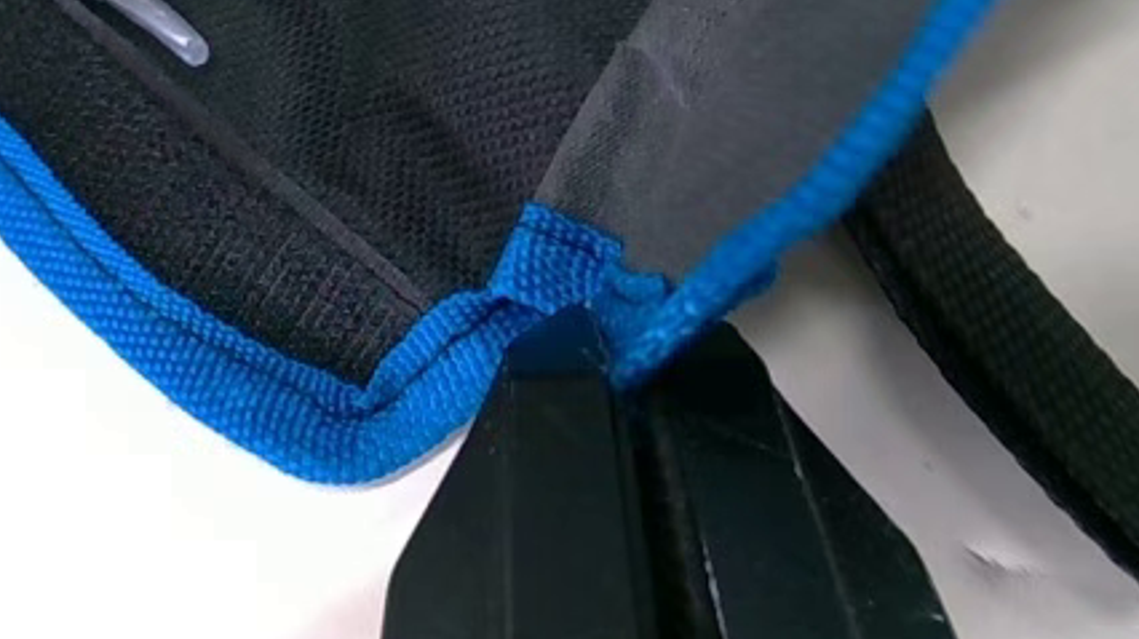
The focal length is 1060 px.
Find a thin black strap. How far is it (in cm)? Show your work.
Position in the image: (1028, 367)
Opposite edges: (990, 428), (1094, 344)
Apparent span = √((1094 − 990)² + (428 − 344)²) = 134 px
Actual span ≈ 1.2 cm
Depth = focal length × actual span / apparent span = 1060 × 1.2 / 134 = 9.5 cm
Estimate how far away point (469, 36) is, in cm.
11.8
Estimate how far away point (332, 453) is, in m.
0.110
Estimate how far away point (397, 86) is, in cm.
11.9
